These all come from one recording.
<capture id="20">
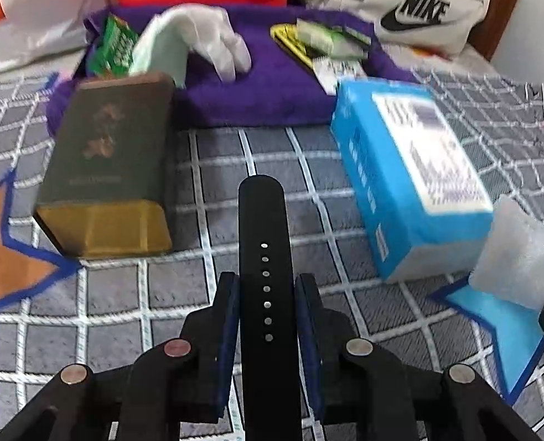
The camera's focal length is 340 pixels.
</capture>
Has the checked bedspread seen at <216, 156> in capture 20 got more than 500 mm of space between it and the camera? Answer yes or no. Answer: no
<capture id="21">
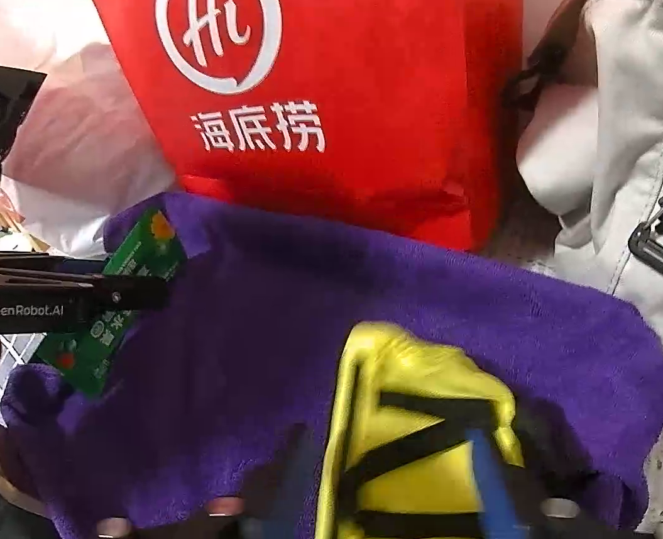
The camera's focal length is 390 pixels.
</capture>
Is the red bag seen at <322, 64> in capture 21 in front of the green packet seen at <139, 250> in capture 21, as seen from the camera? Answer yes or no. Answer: yes
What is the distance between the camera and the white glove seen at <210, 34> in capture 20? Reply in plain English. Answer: 267 mm or so.
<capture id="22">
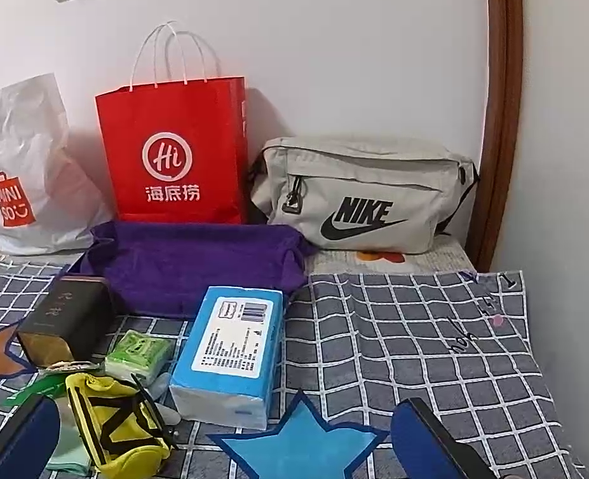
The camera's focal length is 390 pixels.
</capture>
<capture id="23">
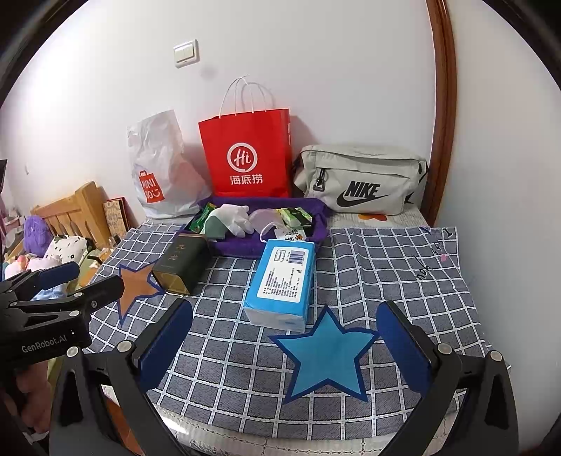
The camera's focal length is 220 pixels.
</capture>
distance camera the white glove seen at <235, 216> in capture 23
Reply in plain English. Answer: Its depth is about 487 mm.
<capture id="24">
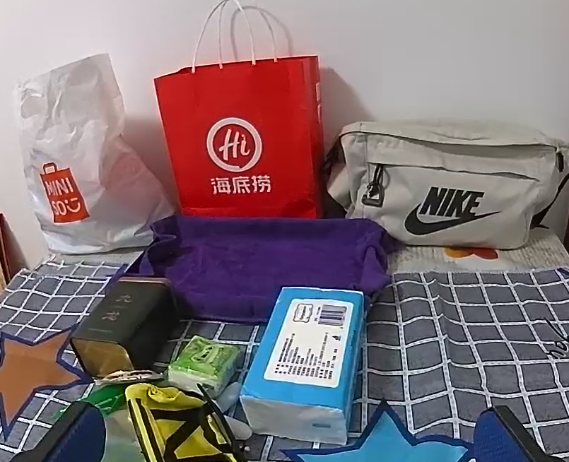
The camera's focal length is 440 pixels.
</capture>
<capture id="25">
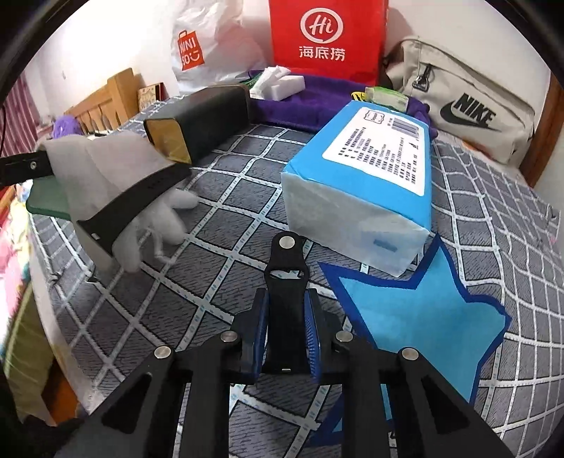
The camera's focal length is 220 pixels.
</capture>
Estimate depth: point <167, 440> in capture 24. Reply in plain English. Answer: I'd estimate 300 mm.
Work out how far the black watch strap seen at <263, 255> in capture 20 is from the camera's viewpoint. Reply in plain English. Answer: 134 mm, roughly.
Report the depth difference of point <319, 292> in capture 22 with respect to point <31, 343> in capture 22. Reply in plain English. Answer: Around 181 mm deeper.
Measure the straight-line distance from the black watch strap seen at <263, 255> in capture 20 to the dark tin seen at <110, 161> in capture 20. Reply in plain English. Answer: roughly 105 mm
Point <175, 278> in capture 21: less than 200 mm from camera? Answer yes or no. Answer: no
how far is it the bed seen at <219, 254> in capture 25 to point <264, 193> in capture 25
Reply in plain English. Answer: I get 69 mm.
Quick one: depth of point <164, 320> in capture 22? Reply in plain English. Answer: I'd say 481 mm.
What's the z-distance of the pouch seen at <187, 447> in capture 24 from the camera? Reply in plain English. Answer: Maybe 303 mm.
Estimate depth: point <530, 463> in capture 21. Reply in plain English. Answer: Around 115 mm.
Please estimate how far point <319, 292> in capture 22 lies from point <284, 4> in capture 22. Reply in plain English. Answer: I get 501 mm.
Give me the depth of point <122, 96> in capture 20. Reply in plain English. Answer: Maybe 205 mm.
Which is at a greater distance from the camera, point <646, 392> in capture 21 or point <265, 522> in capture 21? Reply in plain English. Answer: Point <646, 392> in capture 21 sits farther back.
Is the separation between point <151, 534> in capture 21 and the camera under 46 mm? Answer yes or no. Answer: no
